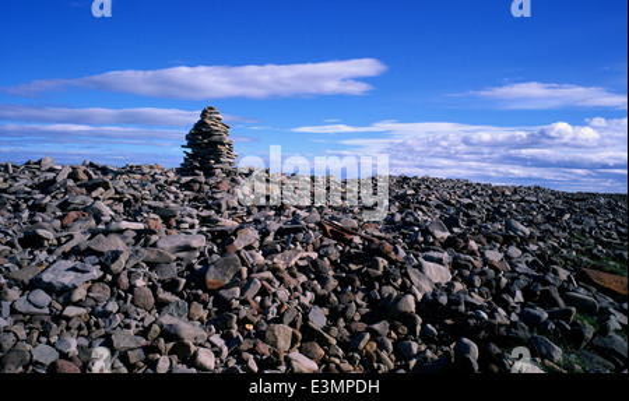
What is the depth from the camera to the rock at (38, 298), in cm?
568.4
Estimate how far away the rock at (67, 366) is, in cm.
494.5
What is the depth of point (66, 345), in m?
5.189
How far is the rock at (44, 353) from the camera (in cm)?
506.2
